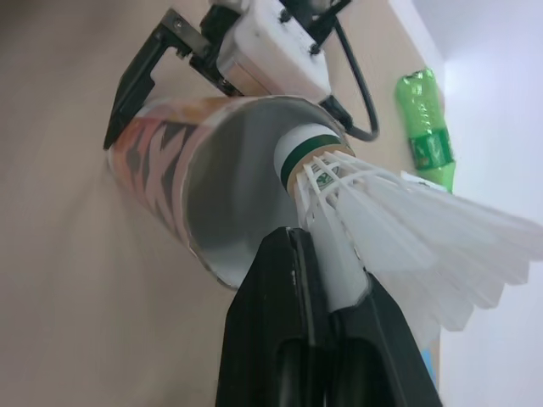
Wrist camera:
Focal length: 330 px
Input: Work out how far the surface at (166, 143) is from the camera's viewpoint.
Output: 0.126 metres
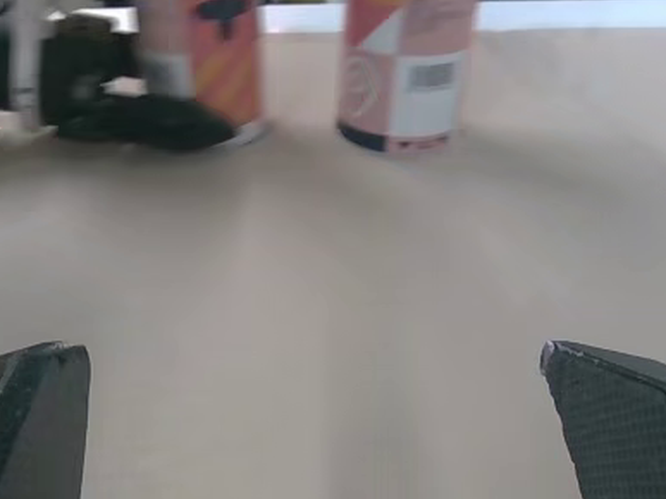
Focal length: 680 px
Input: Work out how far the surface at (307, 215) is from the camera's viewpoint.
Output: 0.299 metres
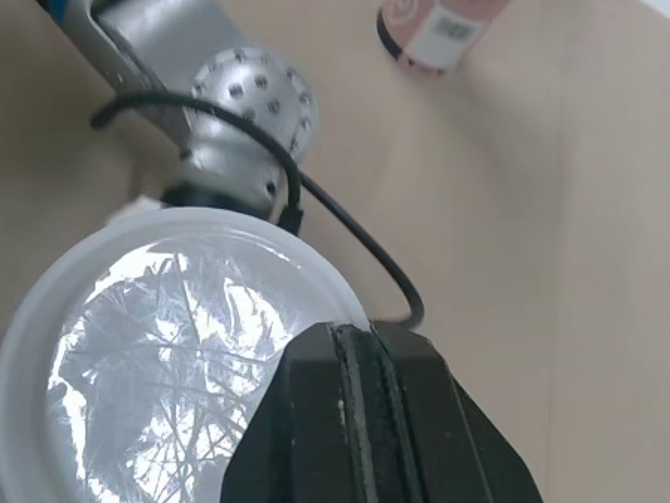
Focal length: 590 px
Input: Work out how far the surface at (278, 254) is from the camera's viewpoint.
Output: 0.108 metres
